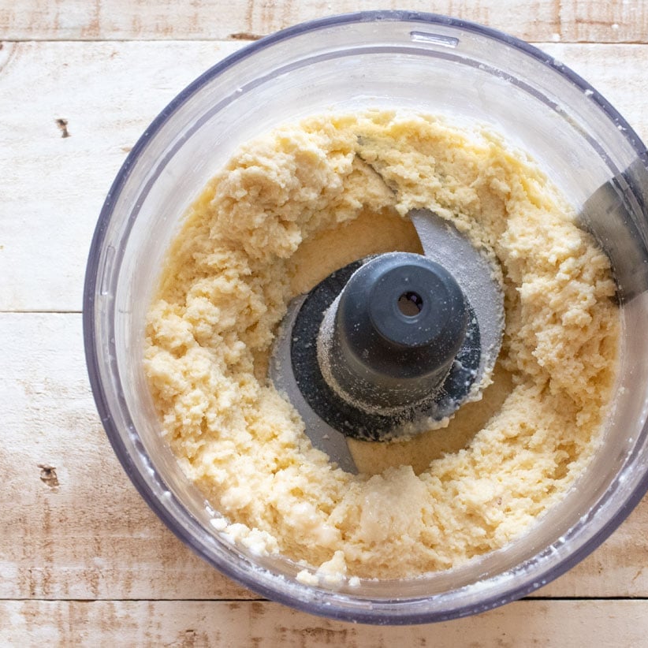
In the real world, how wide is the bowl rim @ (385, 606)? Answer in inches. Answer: It measures about 7.2 inches.
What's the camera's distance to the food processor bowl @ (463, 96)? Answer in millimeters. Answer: The camera is 434 millimeters from the food processor bowl @ (463, 96).
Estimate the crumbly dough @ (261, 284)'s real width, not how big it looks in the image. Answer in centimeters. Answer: roughly 15.4 centimeters
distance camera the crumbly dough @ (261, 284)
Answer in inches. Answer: Approximately 16.8 inches.
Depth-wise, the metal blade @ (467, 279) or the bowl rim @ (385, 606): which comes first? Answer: Looks like the bowl rim.
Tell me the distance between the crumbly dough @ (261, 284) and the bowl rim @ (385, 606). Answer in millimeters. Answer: They're about 116 millimeters apart.
